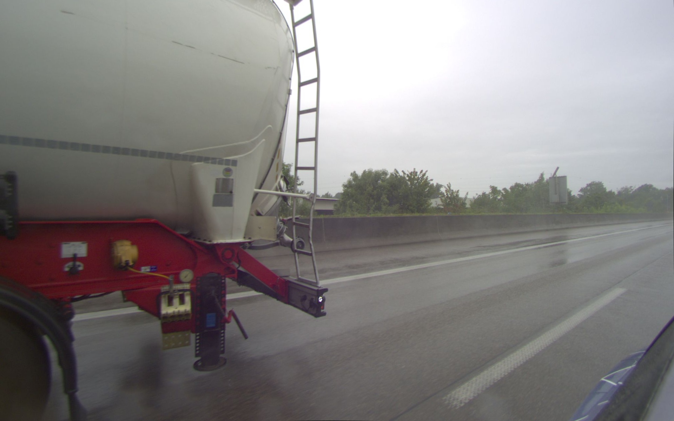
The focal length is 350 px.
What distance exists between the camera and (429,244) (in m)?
14.0

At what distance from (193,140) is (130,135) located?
395 millimetres

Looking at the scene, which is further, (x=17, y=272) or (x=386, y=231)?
(x=386, y=231)

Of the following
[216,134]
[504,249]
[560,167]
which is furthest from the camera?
[560,167]

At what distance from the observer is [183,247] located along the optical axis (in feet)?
9.14

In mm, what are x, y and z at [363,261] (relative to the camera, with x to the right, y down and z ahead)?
(834, 1425, 9359)

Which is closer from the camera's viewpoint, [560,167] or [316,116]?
[316,116]

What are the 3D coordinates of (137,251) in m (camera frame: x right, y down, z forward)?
(-1.44, 0.32, 2.58)

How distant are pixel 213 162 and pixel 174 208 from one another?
1.55 feet

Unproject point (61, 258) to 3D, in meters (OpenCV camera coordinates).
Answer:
(-1.66, 0.31, 2.14)

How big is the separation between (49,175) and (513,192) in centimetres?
5110

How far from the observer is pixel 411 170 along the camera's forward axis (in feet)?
86.5

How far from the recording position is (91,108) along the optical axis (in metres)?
2.11

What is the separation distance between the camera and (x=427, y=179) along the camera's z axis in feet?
86.8

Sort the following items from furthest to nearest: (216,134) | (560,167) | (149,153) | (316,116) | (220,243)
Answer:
(560,167) > (316,116) > (220,243) > (216,134) > (149,153)

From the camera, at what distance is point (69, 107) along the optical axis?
2.03m

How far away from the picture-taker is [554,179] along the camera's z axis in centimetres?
3017

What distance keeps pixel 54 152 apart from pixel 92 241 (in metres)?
0.59

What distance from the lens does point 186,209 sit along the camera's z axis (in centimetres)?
275

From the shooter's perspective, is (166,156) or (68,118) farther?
(166,156)

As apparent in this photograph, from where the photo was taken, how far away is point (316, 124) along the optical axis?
130 inches

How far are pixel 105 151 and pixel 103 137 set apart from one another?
0.09 m

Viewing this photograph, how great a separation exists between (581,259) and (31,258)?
11.6 m
